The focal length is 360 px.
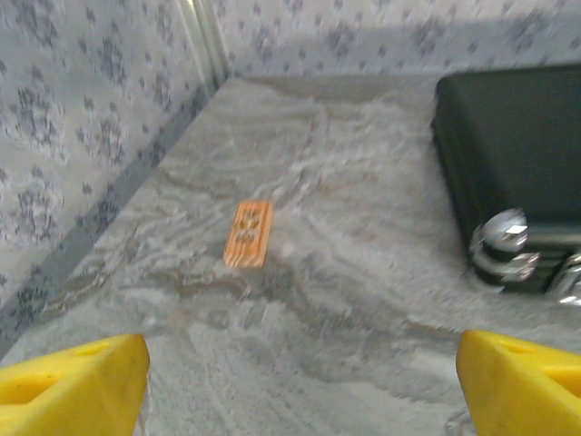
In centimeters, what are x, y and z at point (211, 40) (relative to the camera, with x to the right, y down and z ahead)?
(-12.6, -26.8, 53.3)

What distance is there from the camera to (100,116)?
377 millimetres

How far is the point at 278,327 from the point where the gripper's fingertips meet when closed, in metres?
0.151

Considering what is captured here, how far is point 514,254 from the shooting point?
0.192 meters

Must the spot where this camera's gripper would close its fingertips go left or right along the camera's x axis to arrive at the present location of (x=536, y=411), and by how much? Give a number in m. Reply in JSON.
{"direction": "right", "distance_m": 0.042}

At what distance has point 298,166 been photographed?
36.0cm

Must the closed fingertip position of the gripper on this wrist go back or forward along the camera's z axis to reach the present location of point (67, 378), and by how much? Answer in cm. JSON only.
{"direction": "back", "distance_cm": 2.4}

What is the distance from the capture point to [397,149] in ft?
1.169

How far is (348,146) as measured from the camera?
373mm

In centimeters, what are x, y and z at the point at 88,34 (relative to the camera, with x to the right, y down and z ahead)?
(-20.7, -18.5, 35.3)

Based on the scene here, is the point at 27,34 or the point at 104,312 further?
the point at 27,34

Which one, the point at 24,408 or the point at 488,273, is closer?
the point at 24,408

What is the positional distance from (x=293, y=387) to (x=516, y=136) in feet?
0.719

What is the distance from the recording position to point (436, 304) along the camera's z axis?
0.234 meters

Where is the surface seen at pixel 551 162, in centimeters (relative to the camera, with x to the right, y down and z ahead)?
(15.8, -3.5, 21.7)

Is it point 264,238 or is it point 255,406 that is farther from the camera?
point 264,238

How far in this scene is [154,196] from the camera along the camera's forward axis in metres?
0.359

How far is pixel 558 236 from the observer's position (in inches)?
7.19

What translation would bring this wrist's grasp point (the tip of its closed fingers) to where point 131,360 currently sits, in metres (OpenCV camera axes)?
(-0.041, -0.001, -0.007)

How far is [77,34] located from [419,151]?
353mm

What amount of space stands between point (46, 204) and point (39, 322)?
0.378 ft

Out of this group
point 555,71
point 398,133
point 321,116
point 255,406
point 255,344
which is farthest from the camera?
point 321,116

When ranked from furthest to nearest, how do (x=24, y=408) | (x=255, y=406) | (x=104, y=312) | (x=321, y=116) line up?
(x=321, y=116)
(x=104, y=312)
(x=255, y=406)
(x=24, y=408)

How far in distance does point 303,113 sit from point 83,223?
0.274 meters

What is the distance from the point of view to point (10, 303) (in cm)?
30.1

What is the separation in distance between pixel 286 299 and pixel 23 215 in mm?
244

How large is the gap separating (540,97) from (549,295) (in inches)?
6.09
